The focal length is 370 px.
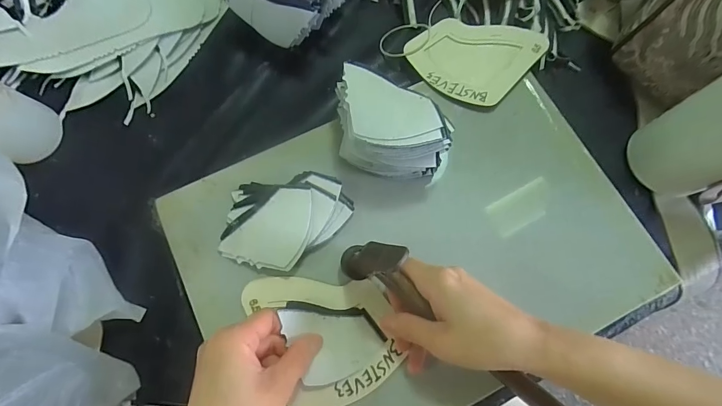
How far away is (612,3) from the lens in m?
0.439

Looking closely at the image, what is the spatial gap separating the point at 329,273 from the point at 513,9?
1.155ft

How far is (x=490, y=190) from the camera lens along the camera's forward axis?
371 millimetres

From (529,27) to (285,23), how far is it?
26.7 centimetres

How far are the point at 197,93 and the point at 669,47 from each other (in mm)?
475

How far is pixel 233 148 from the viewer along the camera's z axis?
1.296 feet

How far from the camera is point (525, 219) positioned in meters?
0.359

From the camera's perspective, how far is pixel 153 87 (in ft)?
1.337

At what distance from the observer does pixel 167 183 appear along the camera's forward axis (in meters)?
0.375

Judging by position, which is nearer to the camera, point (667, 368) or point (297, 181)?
point (667, 368)

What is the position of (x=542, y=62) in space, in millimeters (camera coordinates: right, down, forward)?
(196, -153, 403)

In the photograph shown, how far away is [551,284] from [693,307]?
1.139 metres

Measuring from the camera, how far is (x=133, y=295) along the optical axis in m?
0.351

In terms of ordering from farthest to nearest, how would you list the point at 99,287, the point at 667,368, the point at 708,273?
the point at 708,273 → the point at 99,287 → the point at 667,368

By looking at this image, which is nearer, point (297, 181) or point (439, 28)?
point (297, 181)

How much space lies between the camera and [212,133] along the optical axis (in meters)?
0.397

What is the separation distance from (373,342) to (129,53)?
1.296 ft

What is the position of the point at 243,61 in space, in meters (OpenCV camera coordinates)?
(-0.133, -0.161, 0.423)

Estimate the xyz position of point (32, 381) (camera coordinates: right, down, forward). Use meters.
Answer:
(-0.220, 0.120, 0.250)

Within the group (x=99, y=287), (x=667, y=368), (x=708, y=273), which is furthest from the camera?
(x=708, y=273)

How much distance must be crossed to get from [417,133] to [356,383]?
21.2 centimetres

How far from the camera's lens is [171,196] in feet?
1.180

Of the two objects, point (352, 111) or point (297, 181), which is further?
point (297, 181)
